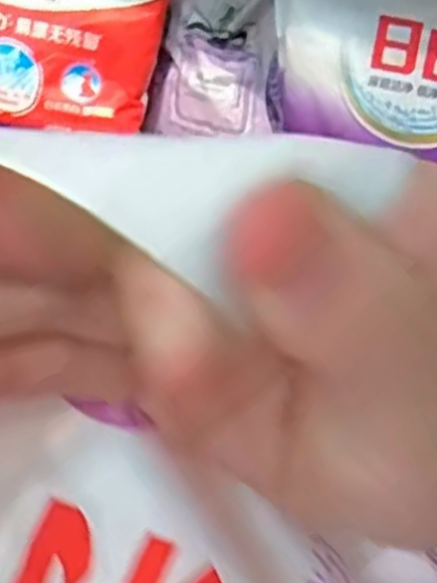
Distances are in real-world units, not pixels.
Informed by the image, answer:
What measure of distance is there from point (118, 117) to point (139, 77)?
0.042 m

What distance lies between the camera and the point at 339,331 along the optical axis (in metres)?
0.095

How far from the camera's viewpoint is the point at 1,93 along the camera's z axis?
714mm

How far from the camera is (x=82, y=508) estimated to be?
0.424 feet

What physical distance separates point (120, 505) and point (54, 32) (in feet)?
2.080

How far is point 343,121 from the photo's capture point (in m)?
0.639

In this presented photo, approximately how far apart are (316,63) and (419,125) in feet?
0.337

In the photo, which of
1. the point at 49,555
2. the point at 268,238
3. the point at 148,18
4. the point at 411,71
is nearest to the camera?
the point at 268,238

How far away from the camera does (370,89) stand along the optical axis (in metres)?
0.621

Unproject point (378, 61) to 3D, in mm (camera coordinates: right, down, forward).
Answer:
(132, -188, 617)

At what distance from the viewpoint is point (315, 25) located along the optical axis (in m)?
0.629

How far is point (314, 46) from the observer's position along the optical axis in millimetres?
631

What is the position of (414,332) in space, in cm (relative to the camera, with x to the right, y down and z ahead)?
(2.6, 0.6, 9.8)

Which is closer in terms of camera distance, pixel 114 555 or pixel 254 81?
pixel 114 555

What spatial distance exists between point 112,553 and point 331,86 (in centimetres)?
56.0

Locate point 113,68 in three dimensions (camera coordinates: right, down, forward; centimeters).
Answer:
(-9.5, -20.5, 70.7)

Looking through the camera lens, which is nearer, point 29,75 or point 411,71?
point 411,71

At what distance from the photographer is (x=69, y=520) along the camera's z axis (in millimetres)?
128

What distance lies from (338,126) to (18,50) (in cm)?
30.0

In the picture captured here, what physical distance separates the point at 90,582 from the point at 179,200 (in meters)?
0.075

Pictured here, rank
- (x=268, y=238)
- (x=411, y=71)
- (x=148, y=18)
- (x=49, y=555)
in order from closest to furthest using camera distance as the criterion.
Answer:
(x=268, y=238) < (x=49, y=555) < (x=411, y=71) < (x=148, y=18)

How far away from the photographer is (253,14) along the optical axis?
2.343ft

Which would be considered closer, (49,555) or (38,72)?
(49,555)
